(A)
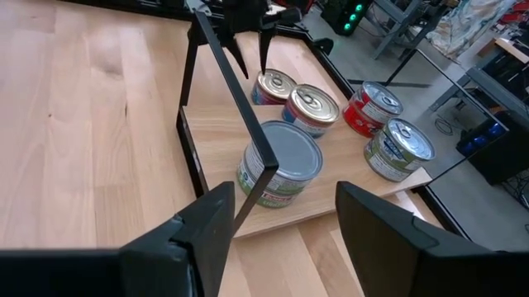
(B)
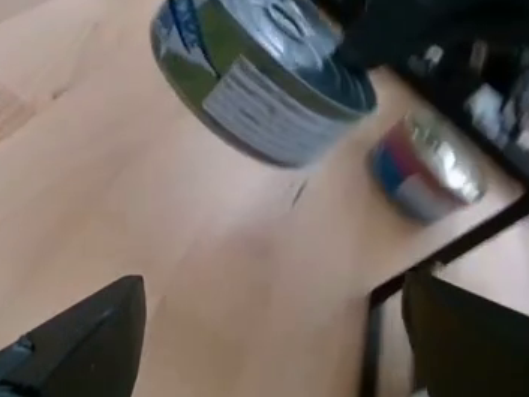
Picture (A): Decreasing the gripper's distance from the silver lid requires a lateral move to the right.
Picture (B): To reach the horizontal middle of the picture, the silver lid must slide left.
